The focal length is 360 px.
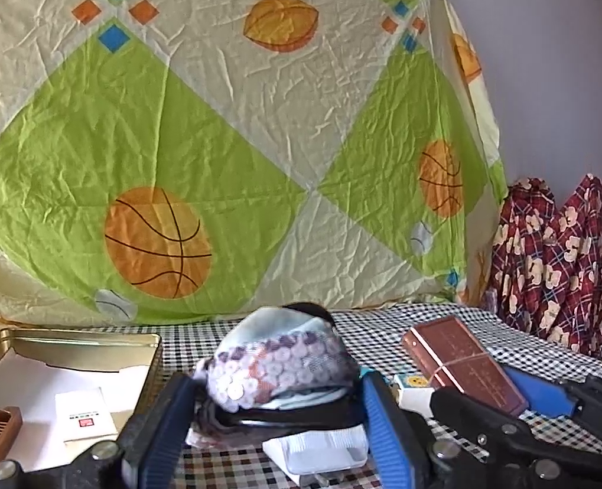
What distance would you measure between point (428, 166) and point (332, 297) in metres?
0.331

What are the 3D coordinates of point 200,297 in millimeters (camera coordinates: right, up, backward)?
(-148, -78, -514)

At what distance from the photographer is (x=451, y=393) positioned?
0.146 metres

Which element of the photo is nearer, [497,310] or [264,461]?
[264,461]

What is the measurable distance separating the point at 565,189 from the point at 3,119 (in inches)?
54.32

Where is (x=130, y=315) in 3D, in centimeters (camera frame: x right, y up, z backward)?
(-25.4, -10.2, -48.8)

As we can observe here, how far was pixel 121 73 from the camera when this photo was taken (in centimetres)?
42.8

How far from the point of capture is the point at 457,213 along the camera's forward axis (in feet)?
2.351

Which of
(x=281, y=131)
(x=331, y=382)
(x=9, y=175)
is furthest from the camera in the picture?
(x=281, y=131)

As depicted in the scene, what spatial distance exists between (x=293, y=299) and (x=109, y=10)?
0.556 meters

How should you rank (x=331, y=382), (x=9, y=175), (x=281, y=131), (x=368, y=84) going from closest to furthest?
1. (x=331, y=382)
2. (x=9, y=175)
3. (x=281, y=131)
4. (x=368, y=84)

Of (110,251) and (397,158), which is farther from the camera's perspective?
(397,158)

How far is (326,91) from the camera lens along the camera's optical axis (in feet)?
1.901

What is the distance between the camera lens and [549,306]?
751 millimetres

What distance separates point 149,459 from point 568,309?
3.280 feet

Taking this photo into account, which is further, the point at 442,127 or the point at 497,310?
the point at 497,310

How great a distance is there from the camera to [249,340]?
0.109 metres

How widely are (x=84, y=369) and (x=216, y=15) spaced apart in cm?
53.7

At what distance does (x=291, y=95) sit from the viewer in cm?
55.1

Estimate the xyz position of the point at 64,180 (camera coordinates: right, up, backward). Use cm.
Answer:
(-31.6, 9.6, -40.8)

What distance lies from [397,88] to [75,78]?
0.560m

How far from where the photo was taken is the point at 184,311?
1.686ft

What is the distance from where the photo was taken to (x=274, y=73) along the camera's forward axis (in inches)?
21.09
